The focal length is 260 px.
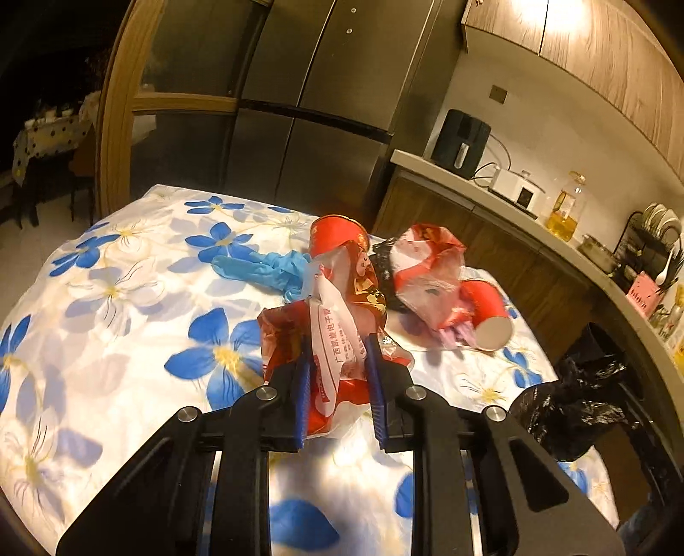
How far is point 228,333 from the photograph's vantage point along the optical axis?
0.198m

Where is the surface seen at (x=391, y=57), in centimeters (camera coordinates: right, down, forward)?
(16.2, -69.5, 59.9)

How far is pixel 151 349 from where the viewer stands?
15.4cm

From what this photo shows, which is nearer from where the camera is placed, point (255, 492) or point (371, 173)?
point (255, 492)

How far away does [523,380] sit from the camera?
26.4cm

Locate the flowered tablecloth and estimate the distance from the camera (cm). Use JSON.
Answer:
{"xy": [128, 299], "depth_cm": 17.6}

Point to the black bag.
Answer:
(568, 410)

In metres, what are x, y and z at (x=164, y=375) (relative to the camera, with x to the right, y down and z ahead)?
(-0.121, 0.066, 0.144)

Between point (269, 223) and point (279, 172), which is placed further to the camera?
point (279, 172)

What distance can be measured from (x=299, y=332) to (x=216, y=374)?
95 mm

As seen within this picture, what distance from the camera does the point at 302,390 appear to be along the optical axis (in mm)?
78

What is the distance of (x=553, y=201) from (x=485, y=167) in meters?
0.453

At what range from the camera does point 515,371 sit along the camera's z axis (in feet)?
0.892

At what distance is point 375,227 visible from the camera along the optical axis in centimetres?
100.9

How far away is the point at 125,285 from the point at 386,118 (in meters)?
0.801

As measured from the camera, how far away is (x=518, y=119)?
3.139ft

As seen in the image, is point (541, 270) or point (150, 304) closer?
point (150, 304)

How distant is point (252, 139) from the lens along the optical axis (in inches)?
37.48

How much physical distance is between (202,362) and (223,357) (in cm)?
1.7
